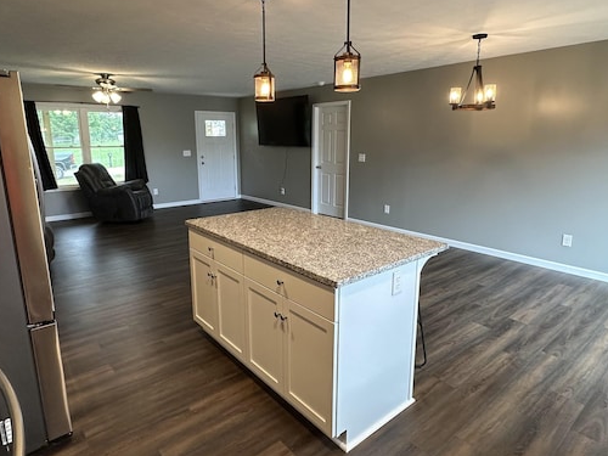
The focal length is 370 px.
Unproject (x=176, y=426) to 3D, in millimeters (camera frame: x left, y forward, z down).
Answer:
(662, 1977, 1024)

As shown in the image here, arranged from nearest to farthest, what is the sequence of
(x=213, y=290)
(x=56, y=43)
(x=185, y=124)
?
(x=213, y=290) → (x=56, y=43) → (x=185, y=124)

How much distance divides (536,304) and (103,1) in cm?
411

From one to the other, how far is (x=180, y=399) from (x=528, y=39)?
4.08 m

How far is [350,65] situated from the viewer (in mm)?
1899

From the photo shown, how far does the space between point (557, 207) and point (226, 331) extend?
3.66 m

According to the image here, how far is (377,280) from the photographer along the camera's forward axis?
177 cm

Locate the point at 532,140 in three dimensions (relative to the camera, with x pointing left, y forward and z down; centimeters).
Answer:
(-246, 407, -96)

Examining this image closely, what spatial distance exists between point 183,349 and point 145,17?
2425 mm

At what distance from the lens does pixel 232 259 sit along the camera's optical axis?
87.6 inches

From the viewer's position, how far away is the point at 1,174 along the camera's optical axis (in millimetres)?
1471

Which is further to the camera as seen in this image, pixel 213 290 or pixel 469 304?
pixel 469 304

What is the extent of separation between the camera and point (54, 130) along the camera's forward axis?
6.13m

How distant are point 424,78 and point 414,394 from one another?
13.3ft

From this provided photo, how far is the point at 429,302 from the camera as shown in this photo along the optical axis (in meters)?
3.40

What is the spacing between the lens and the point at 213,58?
407cm

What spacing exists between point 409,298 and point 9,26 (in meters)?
3.52

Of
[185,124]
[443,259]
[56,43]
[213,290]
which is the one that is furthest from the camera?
[185,124]

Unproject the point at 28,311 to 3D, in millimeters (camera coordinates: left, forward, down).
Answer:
(1224, 1643, 370)

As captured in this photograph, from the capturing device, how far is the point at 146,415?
205 centimetres

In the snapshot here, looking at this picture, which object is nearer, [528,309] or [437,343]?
[437,343]

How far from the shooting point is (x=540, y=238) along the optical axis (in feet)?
13.8

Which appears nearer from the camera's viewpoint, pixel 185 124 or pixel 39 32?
pixel 39 32
